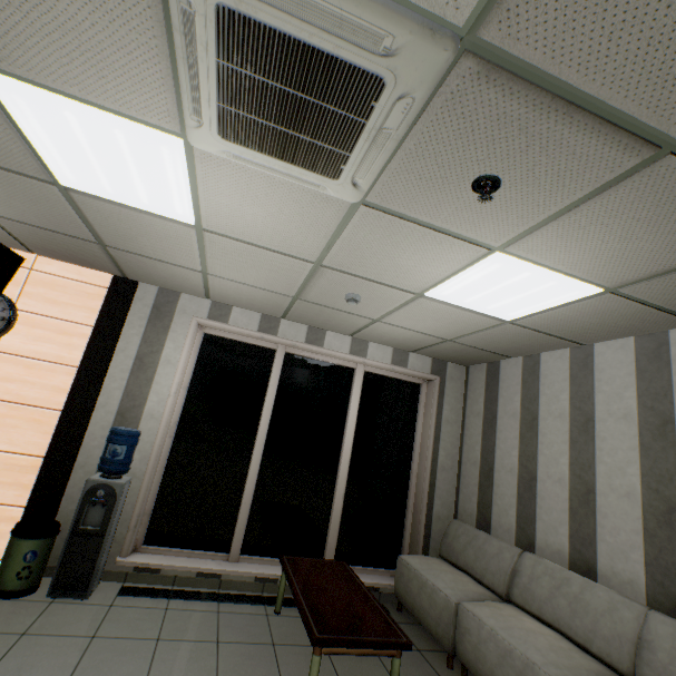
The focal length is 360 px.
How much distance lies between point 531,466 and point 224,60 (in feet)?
15.1

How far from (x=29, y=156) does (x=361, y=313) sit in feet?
10.1

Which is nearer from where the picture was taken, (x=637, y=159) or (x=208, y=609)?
(x=637, y=159)

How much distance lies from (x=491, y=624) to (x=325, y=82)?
13.7ft

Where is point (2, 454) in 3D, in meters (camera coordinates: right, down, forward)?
(-3.56, 1.23, 3.74)

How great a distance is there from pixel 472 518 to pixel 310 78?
519 cm

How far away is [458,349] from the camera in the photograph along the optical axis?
4816mm

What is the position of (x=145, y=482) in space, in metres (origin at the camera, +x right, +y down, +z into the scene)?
(-2.20, 1.65, 4.06)

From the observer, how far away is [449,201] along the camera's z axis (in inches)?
78.8

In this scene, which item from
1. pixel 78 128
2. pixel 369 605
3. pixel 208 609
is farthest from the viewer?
pixel 208 609

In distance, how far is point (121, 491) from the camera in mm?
3632

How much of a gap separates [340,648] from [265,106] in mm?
3491

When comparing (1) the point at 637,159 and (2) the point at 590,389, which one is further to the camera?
(2) the point at 590,389

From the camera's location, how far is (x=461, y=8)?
3.66ft

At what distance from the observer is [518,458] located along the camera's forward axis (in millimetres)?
4334

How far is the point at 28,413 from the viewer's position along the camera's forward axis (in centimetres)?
387

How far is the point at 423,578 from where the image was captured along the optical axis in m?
4.08

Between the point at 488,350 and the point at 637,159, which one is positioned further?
the point at 488,350

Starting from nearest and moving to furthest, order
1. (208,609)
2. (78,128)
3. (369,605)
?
1. (78,128)
2. (369,605)
3. (208,609)

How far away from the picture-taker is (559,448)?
386 centimetres

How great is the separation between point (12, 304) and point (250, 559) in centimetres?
406

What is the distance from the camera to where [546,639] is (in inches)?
119

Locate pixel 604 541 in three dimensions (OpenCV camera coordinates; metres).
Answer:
(2.36, 1.80, 3.24)
